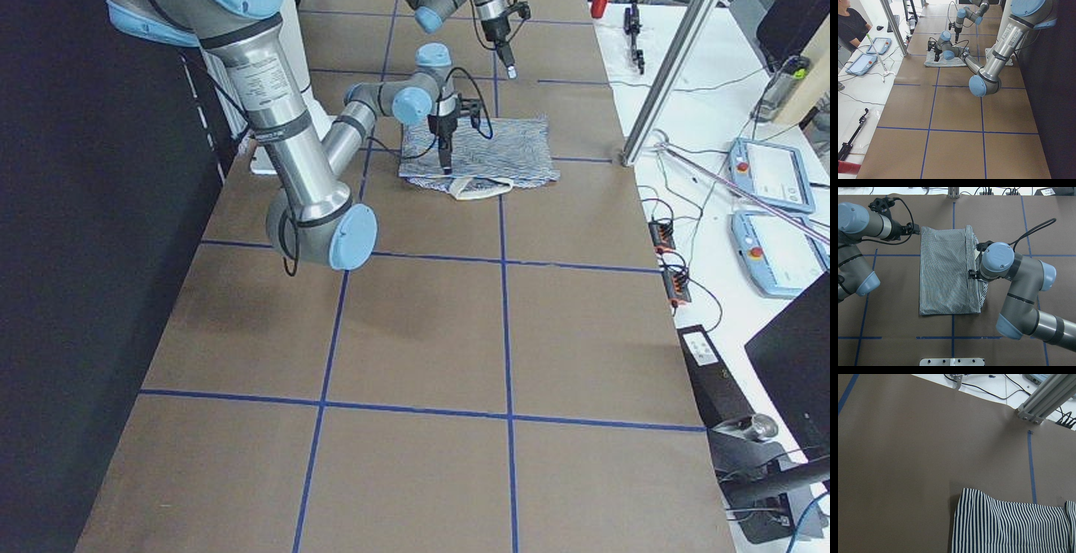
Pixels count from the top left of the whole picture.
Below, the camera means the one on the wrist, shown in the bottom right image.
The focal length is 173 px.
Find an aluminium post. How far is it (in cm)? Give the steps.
Pixel: (1046, 400)
Endpoints: (1038, 386), (1058, 407)
Size in the image = √((1058 − 1038)² + (407 − 386)²) = 29 px
True size ≈ 6.8 cm
Distance = focal length × true size / size in the image = 173 × 6.8 / 29 = 40.6 cm
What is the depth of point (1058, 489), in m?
0.388
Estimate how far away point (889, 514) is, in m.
0.260
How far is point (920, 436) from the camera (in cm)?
32.9
